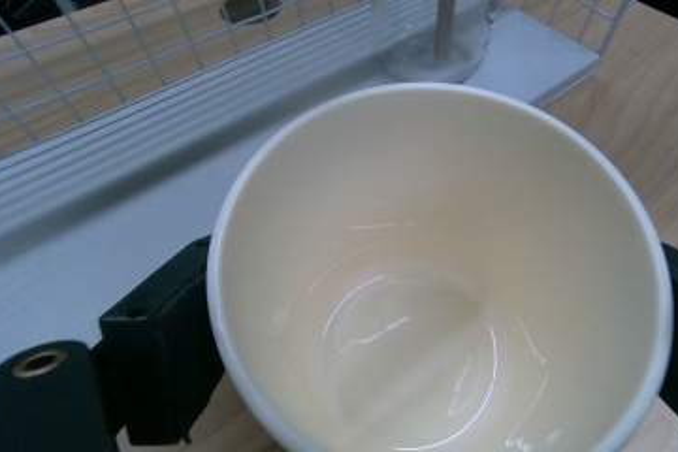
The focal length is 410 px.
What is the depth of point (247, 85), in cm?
25.1
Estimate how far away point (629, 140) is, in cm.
25.2
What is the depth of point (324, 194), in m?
0.100
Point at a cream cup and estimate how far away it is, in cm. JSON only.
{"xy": [439, 274], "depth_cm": 13.7}
